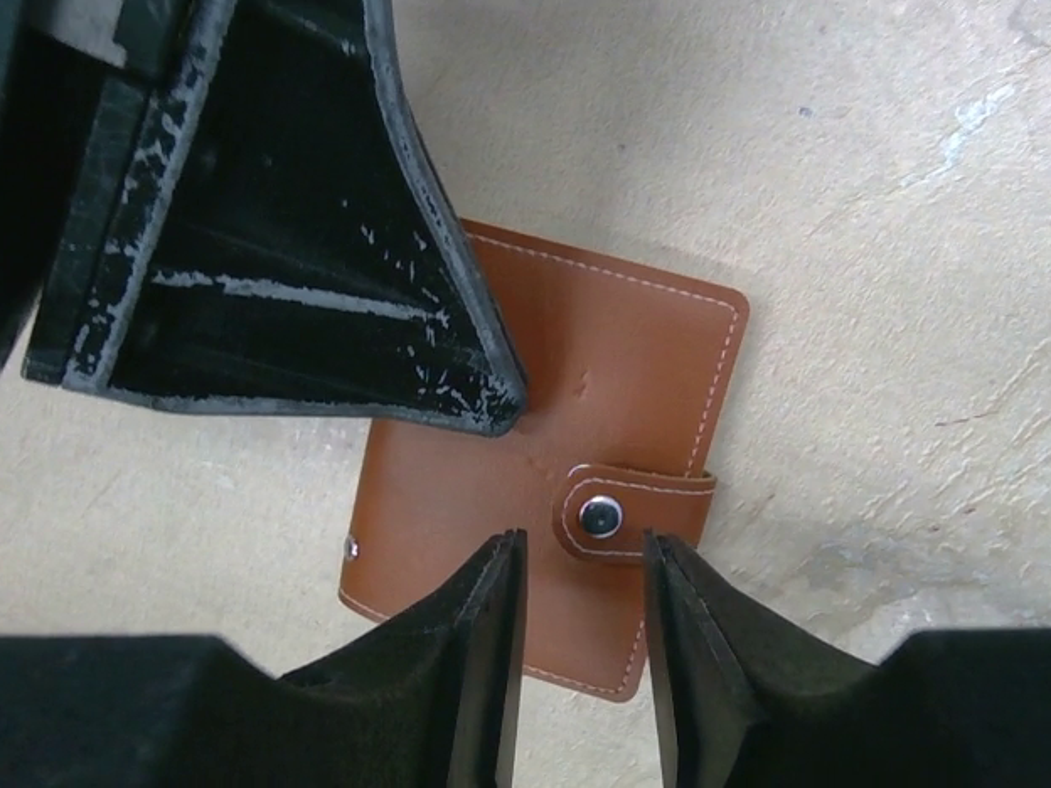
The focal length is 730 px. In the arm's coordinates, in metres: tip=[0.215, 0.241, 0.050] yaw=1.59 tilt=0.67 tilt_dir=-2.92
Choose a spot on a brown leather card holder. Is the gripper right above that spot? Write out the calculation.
Brown leather card holder: pixel (625, 329)
Spot straight below the gripper: (603, 492)
Error right in the image ≈ 0.005 m
Error up in the image ≈ 0.037 m
Image right, in the arm's axes = (cos(yaw), sin(yaw)) = (cos(1.59), sin(1.59)) = (-0.019, 1.000)
Image up, in the arm's axes = (-sin(yaw), cos(yaw)) = (-1.000, -0.019)
Move = error right * image right + error up * image up = 0.005 * (-0.019, 1.000) + 0.037 * (-1.000, -0.019) = (-0.037, 0.004) m
New position = tip + move = (0.215, 0.241) + (-0.037, 0.004) = (0.178, 0.245) m
Distance to move = sqrt((-0.037)^2 + 0.004^2) = 0.037 m
Lined up (within 0.02 m)? 0.037 >= 0.02, so no
